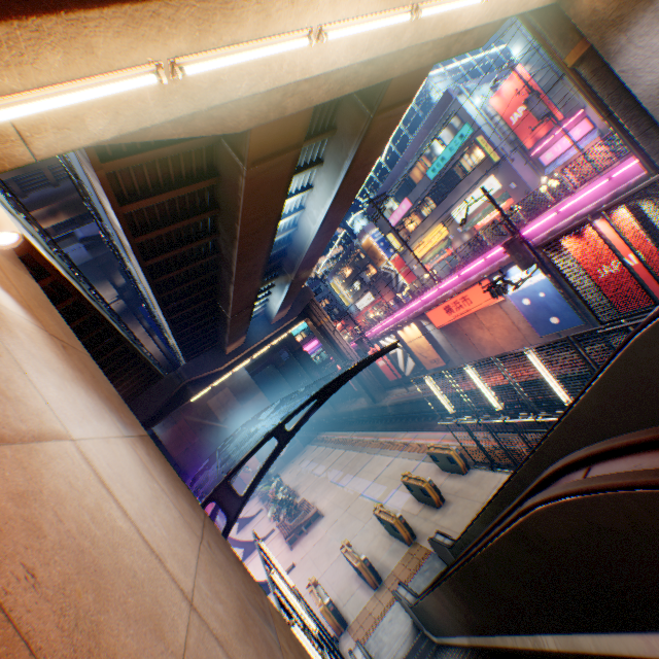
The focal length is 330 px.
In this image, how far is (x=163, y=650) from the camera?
1.70m

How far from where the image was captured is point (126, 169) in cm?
916

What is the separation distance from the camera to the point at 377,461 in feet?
74.5

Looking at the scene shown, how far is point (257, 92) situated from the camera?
5410 millimetres

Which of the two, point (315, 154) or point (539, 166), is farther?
point (539, 166)

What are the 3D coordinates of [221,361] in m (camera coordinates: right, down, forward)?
(-10.48, 3.16, 32.09)

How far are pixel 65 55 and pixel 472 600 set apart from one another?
26.1 ft

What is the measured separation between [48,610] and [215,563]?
288cm

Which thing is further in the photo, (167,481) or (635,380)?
(167,481)

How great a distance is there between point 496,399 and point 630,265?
8.82m

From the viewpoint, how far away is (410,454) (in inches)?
803

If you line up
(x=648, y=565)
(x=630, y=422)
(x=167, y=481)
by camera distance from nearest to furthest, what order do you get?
1. (x=648, y=565)
2. (x=630, y=422)
3. (x=167, y=481)

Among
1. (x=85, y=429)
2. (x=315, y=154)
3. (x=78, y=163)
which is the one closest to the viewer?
(x=85, y=429)

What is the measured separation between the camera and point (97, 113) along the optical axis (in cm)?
406

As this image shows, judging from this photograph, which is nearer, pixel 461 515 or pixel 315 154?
pixel 461 515

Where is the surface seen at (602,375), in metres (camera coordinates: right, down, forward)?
(2.80, 0.47, 3.38)

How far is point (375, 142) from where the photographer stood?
44.7 ft

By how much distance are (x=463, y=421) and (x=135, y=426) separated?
41.0 feet

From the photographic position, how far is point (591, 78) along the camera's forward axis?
10609 millimetres

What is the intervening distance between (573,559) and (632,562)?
0.47 m

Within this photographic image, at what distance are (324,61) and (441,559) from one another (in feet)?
48.0

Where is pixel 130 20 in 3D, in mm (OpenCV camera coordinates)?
(-2105, -3268, 3480)

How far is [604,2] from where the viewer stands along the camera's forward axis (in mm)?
9289
